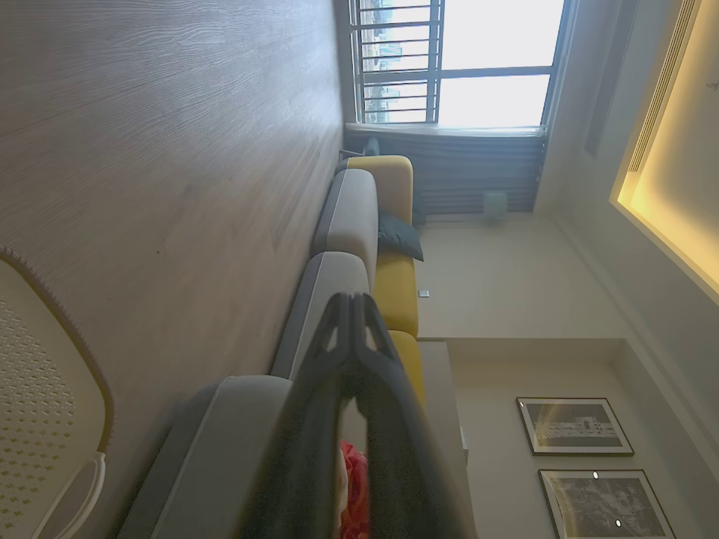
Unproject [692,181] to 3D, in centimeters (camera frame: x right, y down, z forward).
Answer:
(257.9, -68.2, 272.2)

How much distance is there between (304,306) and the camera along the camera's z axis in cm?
164.6

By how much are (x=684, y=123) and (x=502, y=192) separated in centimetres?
165.9

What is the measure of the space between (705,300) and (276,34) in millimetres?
3163

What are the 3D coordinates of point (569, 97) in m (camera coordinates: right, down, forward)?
(2.176, -1.787, 3.688)

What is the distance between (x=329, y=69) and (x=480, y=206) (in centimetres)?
228.3

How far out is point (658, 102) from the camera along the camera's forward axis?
9.528 ft

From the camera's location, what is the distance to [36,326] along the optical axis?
38.0 centimetres

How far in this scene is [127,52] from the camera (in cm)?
67.4

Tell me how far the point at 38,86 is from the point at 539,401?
3188 mm

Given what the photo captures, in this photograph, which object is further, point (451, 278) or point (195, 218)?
point (451, 278)

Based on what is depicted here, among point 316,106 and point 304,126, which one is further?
point 316,106

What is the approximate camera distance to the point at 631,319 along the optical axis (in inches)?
118.26

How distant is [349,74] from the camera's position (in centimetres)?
348.7

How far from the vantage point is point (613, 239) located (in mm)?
3419

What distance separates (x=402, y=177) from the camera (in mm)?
3076

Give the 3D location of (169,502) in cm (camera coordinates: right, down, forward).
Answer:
(-31.6, 38.8, 60.7)

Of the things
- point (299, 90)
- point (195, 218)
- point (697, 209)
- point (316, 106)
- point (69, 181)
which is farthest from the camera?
point (697, 209)

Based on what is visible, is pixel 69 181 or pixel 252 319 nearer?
pixel 69 181

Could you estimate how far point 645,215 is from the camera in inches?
126.44

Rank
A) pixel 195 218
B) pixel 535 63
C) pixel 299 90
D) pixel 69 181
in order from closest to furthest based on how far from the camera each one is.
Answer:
pixel 69 181 → pixel 195 218 → pixel 299 90 → pixel 535 63

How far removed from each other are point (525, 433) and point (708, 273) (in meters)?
1.780

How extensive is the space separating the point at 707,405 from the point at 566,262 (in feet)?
5.342
